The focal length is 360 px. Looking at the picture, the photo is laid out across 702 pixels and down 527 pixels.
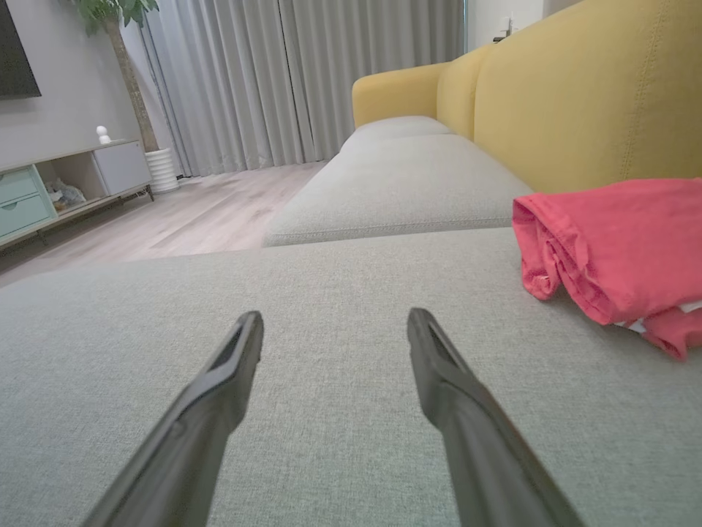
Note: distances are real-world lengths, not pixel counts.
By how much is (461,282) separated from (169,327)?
10.40 inches

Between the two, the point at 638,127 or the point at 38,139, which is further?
the point at 38,139

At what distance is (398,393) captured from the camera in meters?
0.217

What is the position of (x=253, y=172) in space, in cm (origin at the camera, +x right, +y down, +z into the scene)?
(-97.7, -90.6, 362.2)

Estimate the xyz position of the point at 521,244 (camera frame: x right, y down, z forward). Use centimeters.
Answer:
(14.8, -1.6, 32.2)

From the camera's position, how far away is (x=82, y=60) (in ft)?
8.902

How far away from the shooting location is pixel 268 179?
3.133 metres

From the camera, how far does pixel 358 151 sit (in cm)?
124.7

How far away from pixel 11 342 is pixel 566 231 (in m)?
0.512

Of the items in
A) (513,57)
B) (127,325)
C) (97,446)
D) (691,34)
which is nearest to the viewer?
(97,446)

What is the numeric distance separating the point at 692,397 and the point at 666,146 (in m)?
0.477

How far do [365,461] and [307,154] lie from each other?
378.5 cm

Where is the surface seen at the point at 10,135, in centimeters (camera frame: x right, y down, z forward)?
(-211.4, -80.7, 211.6)

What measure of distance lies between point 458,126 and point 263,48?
8.163ft

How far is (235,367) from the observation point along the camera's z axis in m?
0.082

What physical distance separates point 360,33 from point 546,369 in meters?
3.700

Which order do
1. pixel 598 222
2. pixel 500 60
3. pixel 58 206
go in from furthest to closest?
1. pixel 58 206
2. pixel 500 60
3. pixel 598 222

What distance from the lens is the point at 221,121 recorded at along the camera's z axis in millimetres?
3695

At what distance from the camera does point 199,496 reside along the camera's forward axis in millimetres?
61

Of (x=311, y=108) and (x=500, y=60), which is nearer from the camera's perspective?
(x=500, y=60)

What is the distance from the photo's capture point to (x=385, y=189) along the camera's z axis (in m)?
0.752

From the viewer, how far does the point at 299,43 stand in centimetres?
336.4

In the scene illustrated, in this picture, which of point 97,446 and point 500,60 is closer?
point 97,446
